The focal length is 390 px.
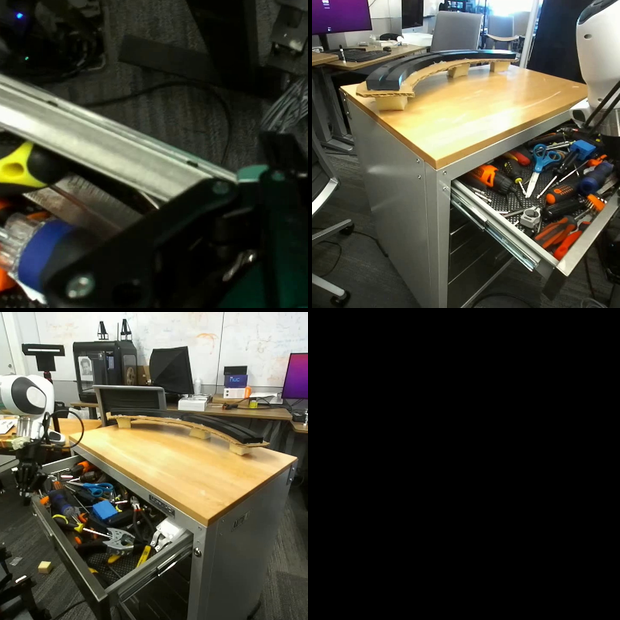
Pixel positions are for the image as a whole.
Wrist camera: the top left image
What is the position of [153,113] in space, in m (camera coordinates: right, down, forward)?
(0.001, -0.121, 1.164)

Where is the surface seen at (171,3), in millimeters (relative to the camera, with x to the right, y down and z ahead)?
(55, -444, 1155)

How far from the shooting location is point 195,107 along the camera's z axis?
1.123m

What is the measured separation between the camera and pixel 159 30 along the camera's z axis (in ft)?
3.802

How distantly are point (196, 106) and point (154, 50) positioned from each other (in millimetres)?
208

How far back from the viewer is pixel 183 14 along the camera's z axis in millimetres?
1139

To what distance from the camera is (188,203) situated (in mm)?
110

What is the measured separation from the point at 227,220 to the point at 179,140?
3.339 feet

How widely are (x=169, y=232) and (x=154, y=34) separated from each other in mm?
1127

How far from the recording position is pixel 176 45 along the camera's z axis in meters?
1.136

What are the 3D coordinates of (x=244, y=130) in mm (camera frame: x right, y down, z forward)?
(254, -67, 1069)

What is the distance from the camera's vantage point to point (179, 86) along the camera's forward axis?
3.773ft

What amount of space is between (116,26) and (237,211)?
1.176m

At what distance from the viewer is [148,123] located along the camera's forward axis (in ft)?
3.822

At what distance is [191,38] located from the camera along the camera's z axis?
1123 mm

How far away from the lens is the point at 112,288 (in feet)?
0.273
